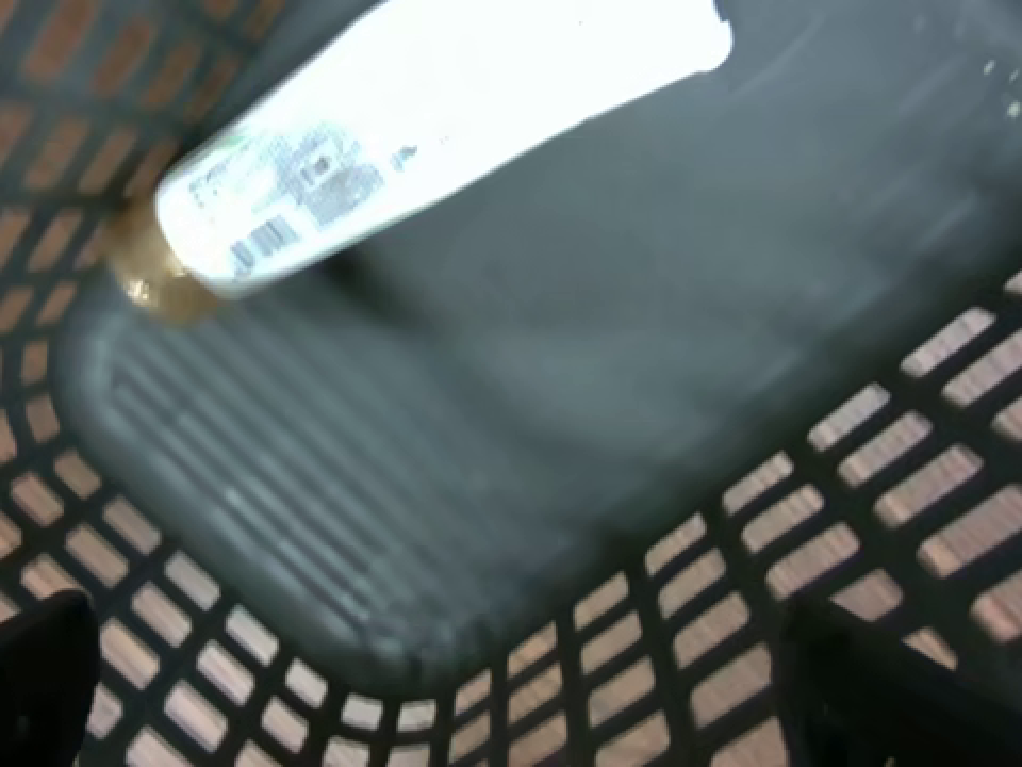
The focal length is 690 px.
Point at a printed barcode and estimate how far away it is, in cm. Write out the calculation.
Pixel: (273, 235)
Edges: (235, 261), (289, 226)
Apparent size = sqrt((289 - 235)^2 + (261 - 226)^2) = 64 px
Actual size ≈ 2.2 cm
Distance = focal length * actual size / apparent size = 690 * 2.2 / 64 = 23.7 cm
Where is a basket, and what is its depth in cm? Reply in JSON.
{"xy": [405, 584], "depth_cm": 30.6}
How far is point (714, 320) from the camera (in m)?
0.250
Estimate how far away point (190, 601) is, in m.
0.287
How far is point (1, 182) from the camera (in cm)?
19.5
